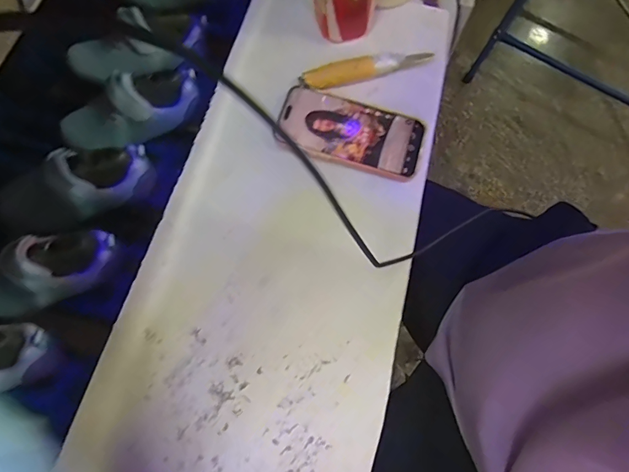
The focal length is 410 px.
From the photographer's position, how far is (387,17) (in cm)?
52.7

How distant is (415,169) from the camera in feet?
1.51

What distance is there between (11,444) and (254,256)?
0.766ft

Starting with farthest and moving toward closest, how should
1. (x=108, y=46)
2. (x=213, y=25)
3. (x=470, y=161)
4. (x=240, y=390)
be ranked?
(x=470, y=161) → (x=213, y=25) → (x=108, y=46) → (x=240, y=390)

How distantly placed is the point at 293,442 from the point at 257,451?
3.3 cm

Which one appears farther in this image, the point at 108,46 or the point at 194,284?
the point at 108,46

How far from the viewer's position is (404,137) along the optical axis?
46.0 cm

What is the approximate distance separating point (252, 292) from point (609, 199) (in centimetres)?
151.1

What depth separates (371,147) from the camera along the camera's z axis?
1.499 feet

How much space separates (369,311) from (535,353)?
152 millimetres

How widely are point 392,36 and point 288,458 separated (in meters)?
0.51

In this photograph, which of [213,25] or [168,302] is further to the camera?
[213,25]

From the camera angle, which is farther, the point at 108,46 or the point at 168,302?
the point at 108,46

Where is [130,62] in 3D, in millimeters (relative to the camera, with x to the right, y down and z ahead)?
(-234, -220, 527)

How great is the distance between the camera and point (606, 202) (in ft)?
4.66

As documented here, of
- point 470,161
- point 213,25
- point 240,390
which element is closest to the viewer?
point 240,390

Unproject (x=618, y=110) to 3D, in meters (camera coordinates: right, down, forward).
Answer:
(1.204, -0.495, 1.594)

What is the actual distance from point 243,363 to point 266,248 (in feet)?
0.37

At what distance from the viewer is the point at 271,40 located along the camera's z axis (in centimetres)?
51.9

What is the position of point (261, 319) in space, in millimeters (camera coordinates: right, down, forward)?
(-52, 83, 406)

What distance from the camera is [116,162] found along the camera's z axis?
462 mm

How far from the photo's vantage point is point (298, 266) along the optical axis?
417 mm

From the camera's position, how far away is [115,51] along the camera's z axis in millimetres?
534
